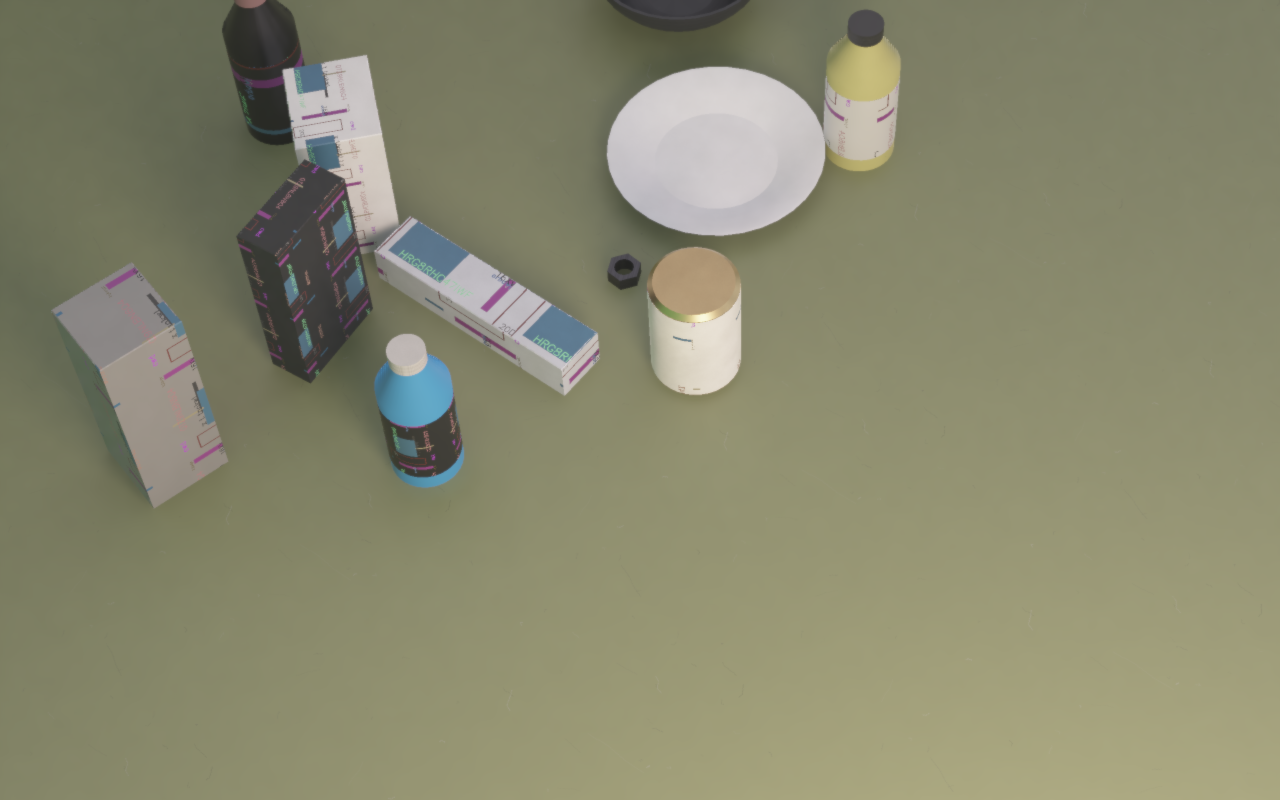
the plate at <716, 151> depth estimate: 6.8 ft
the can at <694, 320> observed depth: 6.1 ft
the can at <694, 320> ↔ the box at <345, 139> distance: 1.1 ft
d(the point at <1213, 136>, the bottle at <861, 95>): 1.1 ft
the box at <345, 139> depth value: 6.3 ft
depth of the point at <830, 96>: 6.6 ft
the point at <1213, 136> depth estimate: 6.8 ft
